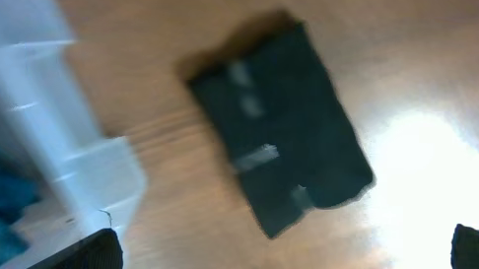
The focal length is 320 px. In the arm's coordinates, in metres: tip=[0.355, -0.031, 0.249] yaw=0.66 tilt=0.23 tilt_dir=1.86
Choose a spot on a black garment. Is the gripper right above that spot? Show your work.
Black garment: at (264, 96)
Spot straight below the gripper: (256, 117)
Offset right in the picture: about 0.007 m
Offset up in the picture: about 0.021 m
Picture right, in the arm's axes = (cos(yaw), sin(yaw)) = (cos(0.66), sin(0.66)) = (0.790, 0.613)
Picture up, in the arm's axes = (-sin(yaw), cos(yaw)) = (-0.613, 0.790)
Move = offset right * picture right + offset up * picture up = 0.007 * (0.790, 0.613) + 0.021 * (-0.613, 0.790) = (-0.007, 0.021) m
Target = tip + move = (0.355, -0.031) + (-0.007, 0.021) = (0.348, -0.010) m
Distance to move = sqrt((-0.007)^2 + 0.021^2) = 0.022 m
Lined up (within 0.02 m)? 0.022 >= 0.02, so no
